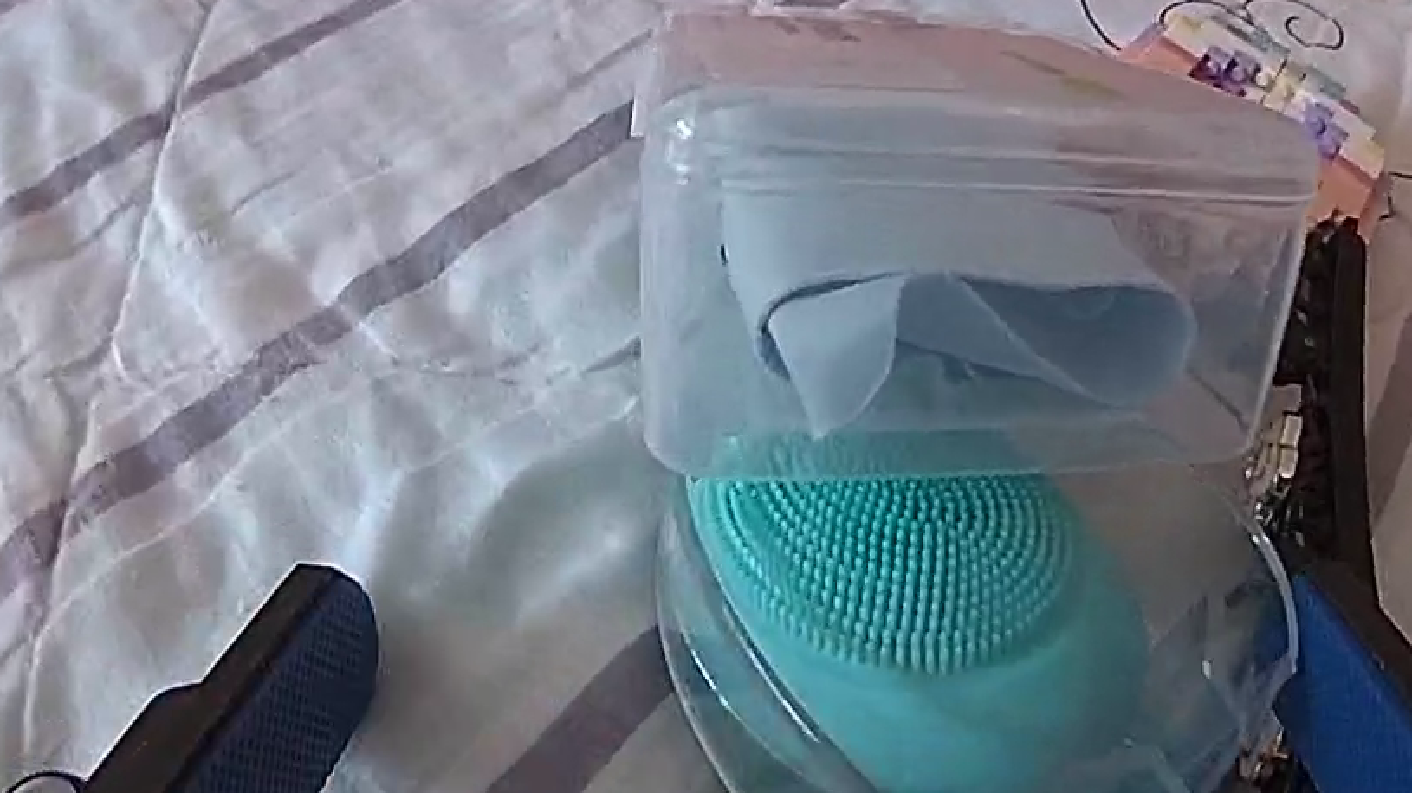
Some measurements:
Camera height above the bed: 12 cm.
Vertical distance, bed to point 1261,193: 5 cm.
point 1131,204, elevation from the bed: 5 cm.
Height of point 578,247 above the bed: 0 cm.
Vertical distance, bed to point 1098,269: 5 cm.
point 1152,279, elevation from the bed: 5 cm.
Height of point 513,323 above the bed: 0 cm.
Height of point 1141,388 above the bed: 4 cm.
